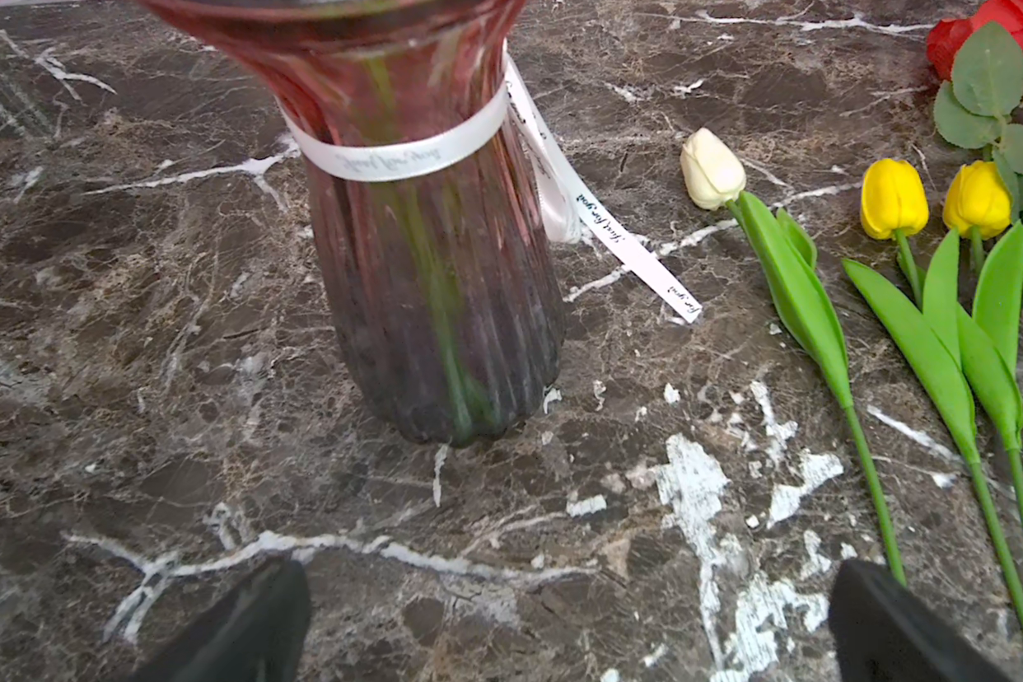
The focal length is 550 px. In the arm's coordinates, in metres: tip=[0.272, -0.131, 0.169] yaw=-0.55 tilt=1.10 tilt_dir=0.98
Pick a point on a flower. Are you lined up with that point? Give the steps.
Flower: at (894, 208)
Where the gripper would land if it went straight down: (535, 654)
Offset right in the image ≈ 0.199 m
Offset up in the image ≈ 0.200 m
Image right, in the arm's axes = (cos(yaw), sin(yaw)) = (cos(-0.55), sin(-0.55)) = (0.853, -0.523)
Image up, in the arm's axes = (-sin(yaw), cos(yaw)) = (0.523, 0.853)
Move = offset right · image right + offset up · image up = 0.199 · (0.853, -0.523) + 0.200 · (0.523, 0.853) = (0.274, 0.067) m
Goal = tip + move = (0.272, -0.131) + (0.274, 0.067) = (0.546, -0.064) m
Length of the move = √(0.274² + 0.067²) = 0.282 m
Lined up (within 0.02 m)? 0.282 ≥ 0.02, so no
